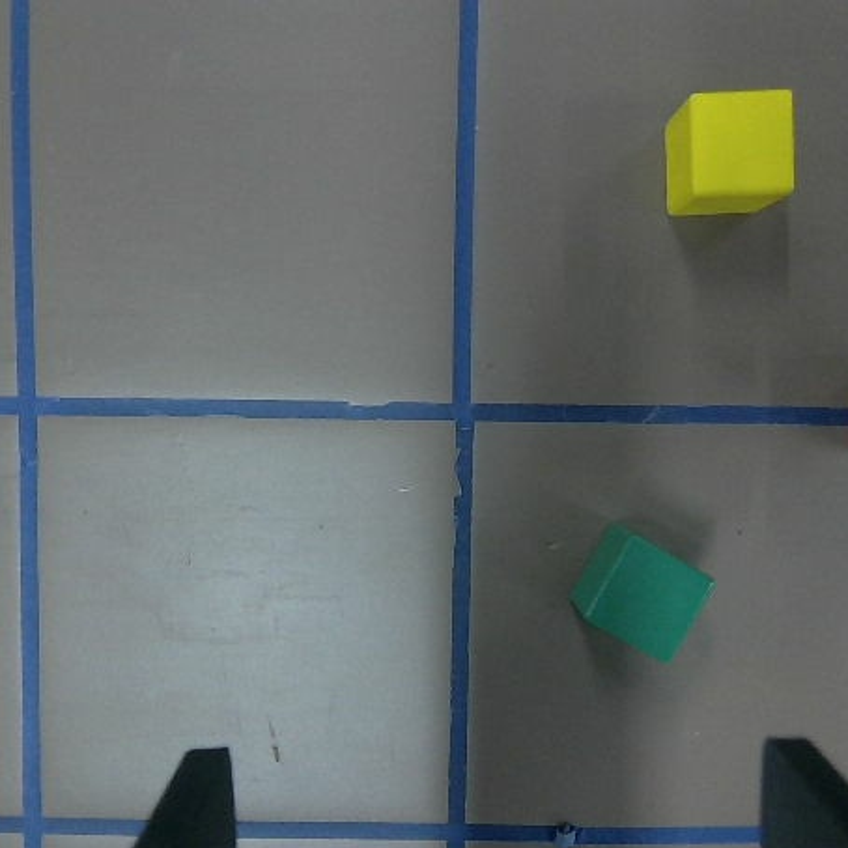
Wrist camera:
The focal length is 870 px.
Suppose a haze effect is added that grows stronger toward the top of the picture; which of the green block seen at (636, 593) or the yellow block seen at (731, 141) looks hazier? the yellow block
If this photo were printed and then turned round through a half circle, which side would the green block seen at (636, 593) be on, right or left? left
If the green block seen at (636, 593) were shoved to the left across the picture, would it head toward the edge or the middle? the middle
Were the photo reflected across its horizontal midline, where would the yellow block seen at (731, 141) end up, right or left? right
